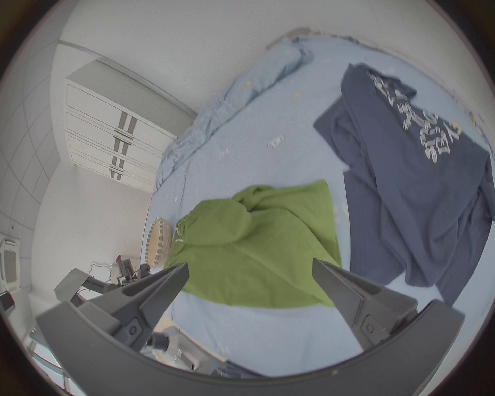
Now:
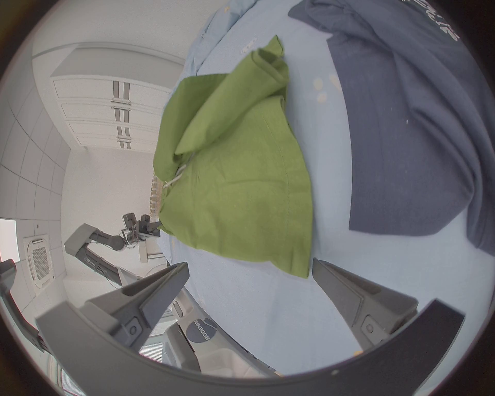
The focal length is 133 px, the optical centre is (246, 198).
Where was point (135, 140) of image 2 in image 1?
[127, 173]
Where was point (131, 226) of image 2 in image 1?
[128, 275]
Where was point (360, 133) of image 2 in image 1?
[355, 245]
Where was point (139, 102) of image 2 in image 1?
[141, 140]
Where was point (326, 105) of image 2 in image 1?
[339, 226]
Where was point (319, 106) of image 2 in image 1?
[335, 225]
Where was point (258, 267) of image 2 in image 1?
[296, 316]
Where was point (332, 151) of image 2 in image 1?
[341, 253]
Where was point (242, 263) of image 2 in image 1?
[282, 316]
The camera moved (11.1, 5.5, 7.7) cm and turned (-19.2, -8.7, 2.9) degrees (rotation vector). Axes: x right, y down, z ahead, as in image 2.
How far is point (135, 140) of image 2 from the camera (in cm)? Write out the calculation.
Match in image 1: (127, 173)
Lens distortion: too large to triangulate
Estimated depth ≈ 159.7 cm
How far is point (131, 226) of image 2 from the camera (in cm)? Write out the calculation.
Match in image 1: (128, 275)
Lens distortion: too large to triangulate
Estimated depth ≈ 45.1 cm
